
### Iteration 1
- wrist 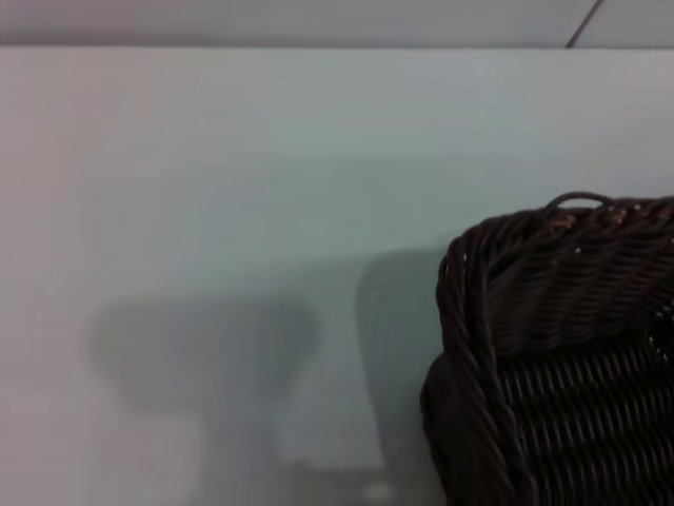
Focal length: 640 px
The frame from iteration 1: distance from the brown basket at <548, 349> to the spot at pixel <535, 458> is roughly 7.5 centimeters
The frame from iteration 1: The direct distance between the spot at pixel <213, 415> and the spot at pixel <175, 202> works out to 15.2 centimeters.

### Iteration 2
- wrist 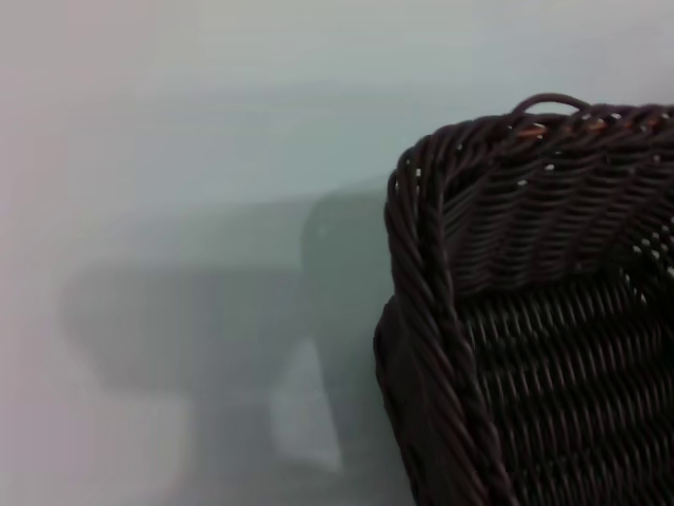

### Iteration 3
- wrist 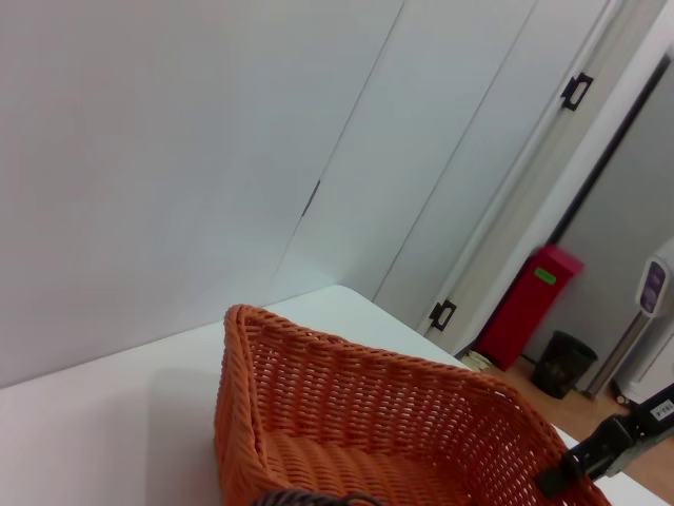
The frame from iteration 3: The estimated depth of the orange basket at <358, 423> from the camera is 54.2 centimeters.
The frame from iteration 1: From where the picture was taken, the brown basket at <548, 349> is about 43.2 centimeters away.
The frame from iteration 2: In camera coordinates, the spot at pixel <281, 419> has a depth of 32.0 centimeters.
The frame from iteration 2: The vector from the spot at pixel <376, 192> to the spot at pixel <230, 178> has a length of 8.5 centimeters.
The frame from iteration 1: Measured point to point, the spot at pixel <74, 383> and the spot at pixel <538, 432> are 28.2 centimeters apart.
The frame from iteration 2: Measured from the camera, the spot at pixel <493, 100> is 41.6 centimeters away.
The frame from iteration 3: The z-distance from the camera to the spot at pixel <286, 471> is 47.1 centimeters.
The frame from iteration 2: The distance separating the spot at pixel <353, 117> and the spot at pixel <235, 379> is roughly 17.5 centimeters.
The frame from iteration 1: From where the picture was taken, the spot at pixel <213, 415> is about 38.4 centimeters away.
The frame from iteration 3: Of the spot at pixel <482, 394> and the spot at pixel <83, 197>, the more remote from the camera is the spot at pixel <482, 394>.
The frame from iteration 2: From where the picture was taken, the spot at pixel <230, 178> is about 36.5 centimeters away.
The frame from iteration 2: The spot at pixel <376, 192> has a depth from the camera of 37.7 centimeters.
